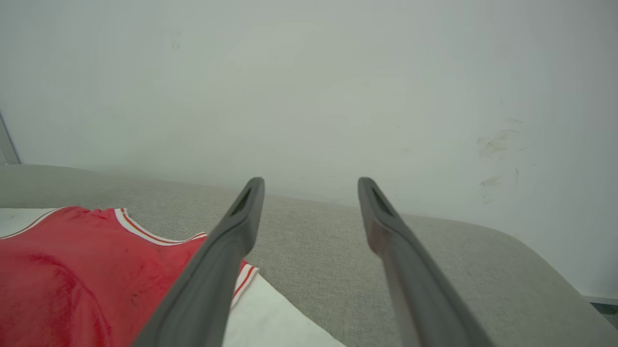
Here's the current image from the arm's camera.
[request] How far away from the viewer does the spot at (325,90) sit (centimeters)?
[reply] 51.7cm
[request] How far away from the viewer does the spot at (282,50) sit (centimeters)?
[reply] 50.0cm
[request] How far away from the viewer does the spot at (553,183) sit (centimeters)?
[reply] 52.1cm
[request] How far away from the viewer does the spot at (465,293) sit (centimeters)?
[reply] 25.7cm
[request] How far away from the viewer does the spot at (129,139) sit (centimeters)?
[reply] 62.7cm
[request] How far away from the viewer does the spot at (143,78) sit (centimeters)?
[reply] 56.1cm
